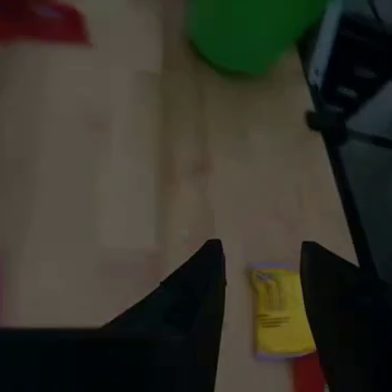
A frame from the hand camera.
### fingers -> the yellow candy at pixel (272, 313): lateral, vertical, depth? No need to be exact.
18mm right, 116mm down and 124mm forward to get there.

